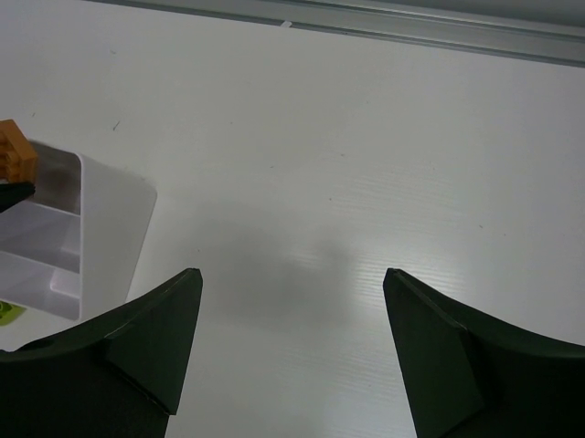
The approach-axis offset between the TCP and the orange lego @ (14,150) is 0.12 m.
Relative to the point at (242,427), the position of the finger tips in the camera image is higher.
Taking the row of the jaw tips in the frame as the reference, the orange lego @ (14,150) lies above it.
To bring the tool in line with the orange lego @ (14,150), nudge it left.
